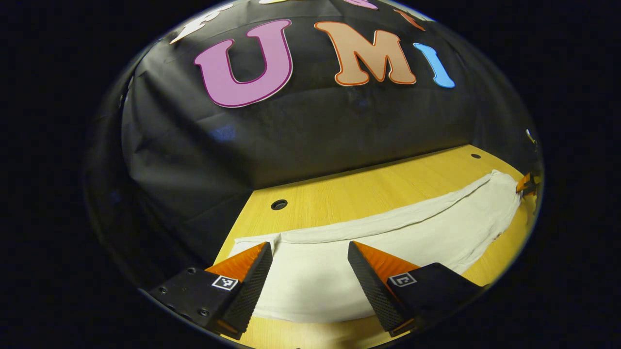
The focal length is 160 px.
<question>Which object lies further away from the lens, the point at 274,83 or the point at 236,270?</question>
<answer>the point at 274,83</answer>
<question>Estimate the distance between the camera and the point at 183,123. I need it in inches.</question>
<answer>13.7 inches</answer>
<question>please estimate depth for the point at 391,232
I need it in inches.</question>
<answer>9.7 inches</answer>
<question>I'm checking: the point at 242,280 further than 1.3 inches from the camera? Answer yes or no.</question>
<answer>yes</answer>
<question>How far away from the viewer does the point at 221,239 sit, in inches?</question>
<answer>22.7 inches</answer>
